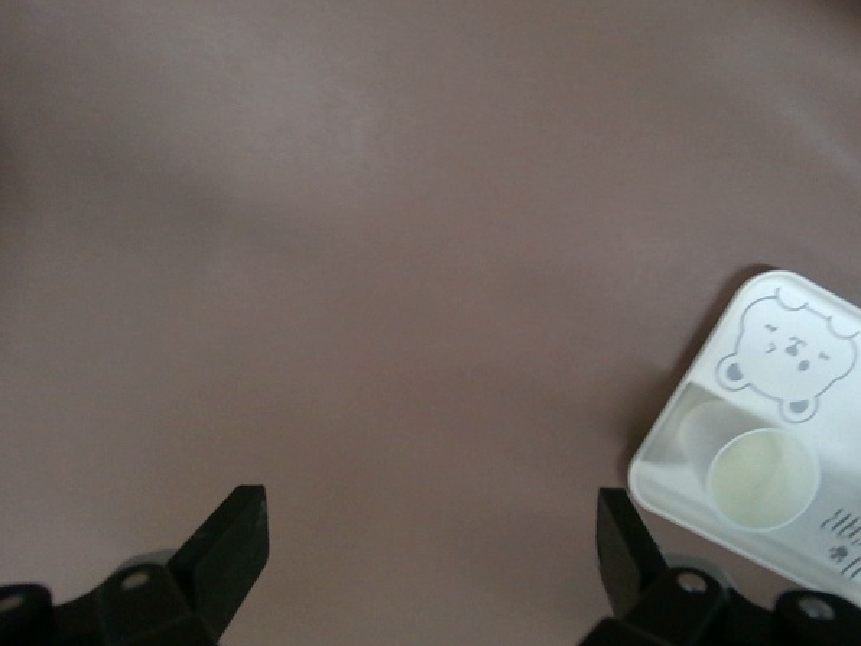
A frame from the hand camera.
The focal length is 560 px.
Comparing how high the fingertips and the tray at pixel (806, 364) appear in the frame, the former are lower.
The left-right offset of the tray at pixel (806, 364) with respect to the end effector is 28.3cm right.
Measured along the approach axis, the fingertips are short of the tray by 28.3cm.
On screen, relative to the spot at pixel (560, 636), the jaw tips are higher.
